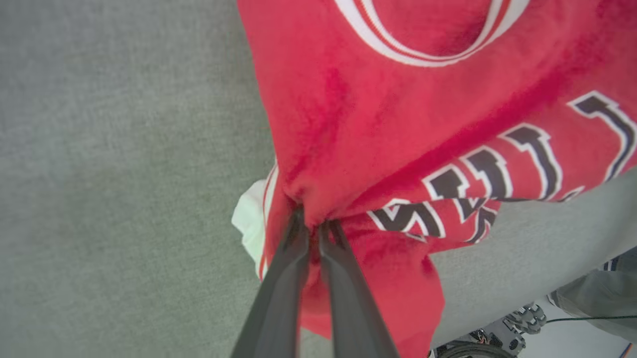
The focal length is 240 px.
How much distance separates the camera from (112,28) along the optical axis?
110 mm

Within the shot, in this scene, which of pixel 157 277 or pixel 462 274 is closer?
pixel 157 277

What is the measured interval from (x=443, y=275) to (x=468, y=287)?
0.03 meters

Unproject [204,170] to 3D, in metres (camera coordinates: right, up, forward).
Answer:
(-0.059, 0.009, 0.126)

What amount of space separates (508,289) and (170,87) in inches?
11.07

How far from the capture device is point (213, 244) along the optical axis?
0.436 feet

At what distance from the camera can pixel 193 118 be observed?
0.399ft

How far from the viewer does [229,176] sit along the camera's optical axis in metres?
0.13

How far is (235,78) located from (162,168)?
5.9 centimetres

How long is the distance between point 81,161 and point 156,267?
0.210 feet

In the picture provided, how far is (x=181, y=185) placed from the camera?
125 millimetres

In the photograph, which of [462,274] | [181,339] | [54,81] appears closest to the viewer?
[54,81]

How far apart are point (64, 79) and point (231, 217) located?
0.10m

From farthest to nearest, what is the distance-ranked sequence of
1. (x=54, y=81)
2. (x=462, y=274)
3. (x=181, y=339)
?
1. (x=462, y=274)
2. (x=181, y=339)
3. (x=54, y=81)

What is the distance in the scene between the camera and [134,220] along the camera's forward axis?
122 millimetres

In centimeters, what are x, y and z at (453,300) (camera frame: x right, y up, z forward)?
(10.4, -8.7, 18.6)

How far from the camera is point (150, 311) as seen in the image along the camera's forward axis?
13.2cm

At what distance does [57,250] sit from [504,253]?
0.954 ft

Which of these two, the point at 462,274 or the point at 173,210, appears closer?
the point at 173,210

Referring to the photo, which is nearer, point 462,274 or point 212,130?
point 212,130

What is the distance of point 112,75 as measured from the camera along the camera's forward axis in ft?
0.37

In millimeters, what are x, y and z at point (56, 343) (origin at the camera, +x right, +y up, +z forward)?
(-145, -86, 124)

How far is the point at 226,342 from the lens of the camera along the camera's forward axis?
5.81 inches
